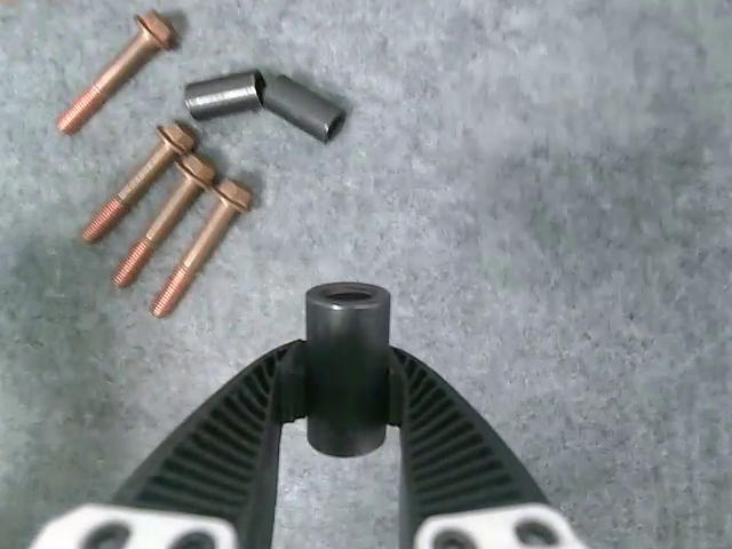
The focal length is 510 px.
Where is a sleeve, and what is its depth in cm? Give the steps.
Pixel: (345, 344)
Opposite edges: (348, 283), (348, 456)
Apparent span = 456 - 283 = 173 px
True span ≈ 4.1 cm
Depth = focal length × true span / apparent span = 510 × 4.1 / 173 = 12.1 cm
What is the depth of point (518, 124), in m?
0.229
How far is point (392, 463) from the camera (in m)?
0.234
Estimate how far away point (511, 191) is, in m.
0.229
